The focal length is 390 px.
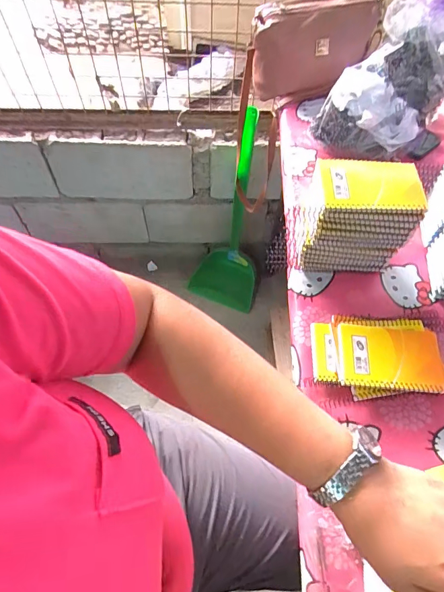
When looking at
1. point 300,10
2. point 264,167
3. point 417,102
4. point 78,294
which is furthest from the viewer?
point 264,167

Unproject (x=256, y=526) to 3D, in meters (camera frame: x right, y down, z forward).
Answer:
(0.041, 0.271, 0.457)

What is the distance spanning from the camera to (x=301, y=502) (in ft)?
1.510

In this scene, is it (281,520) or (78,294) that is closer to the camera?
(78,294)

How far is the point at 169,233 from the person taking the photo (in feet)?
4.318

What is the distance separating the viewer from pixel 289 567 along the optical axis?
0.461 metres

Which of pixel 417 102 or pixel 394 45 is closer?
pixel 394 45

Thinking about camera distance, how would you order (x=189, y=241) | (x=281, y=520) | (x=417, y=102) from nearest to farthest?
1. (x=281, y=520)
2. (x=417, y=102)
3. (x=189, y=241)

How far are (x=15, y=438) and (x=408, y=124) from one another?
71.9 centimetres

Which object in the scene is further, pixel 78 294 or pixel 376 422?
pixel 376 422

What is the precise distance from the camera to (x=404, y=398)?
0.509m

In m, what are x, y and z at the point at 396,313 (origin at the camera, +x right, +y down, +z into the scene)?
(0.257, 0.025, 0.572)

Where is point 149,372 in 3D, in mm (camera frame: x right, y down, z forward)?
(-63, 66, 334)

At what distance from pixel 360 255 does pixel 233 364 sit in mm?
333

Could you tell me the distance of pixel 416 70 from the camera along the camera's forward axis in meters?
0.602

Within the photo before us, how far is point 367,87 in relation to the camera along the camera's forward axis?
2.046 feet

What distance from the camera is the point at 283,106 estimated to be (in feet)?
2.668

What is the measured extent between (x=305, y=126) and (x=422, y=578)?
731mm

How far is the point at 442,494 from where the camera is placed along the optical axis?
292mm

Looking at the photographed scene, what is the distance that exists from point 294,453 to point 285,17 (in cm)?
78.9

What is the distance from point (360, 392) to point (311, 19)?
0.698 meters

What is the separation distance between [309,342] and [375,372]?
3.70 inches

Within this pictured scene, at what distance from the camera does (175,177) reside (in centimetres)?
111.1
